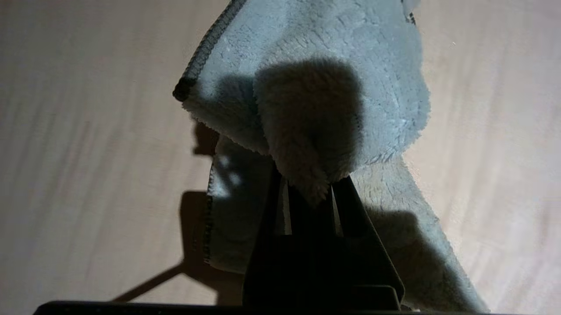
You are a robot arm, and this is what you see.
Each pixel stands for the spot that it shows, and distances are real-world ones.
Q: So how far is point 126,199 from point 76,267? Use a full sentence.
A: In the real scene, point 126,199 and point 76,267 are separated by 0.05 meters, point to point.
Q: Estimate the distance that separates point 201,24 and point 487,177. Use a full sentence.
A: The real-world distance between point 201,24 and point 487,177 is approximately 0.19 meters.
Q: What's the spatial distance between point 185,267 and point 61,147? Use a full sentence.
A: Point 61,147 lies at a distance from point 185,267 of about 0.10 meters.
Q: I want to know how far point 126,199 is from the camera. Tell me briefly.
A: From the lens, point 126,199 is about 0.17 meters away.
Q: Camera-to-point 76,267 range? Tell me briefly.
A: Measured from the camera, point 76,267 is 0.17 meters away.
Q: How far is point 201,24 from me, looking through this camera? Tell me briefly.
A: From the lens, point 201,24 is about 0.16 meters away.
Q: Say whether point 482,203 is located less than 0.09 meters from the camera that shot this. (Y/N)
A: N
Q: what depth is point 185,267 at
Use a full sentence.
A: Relative to the camera, point 185,267 sits at a depth of 0.17 meters.
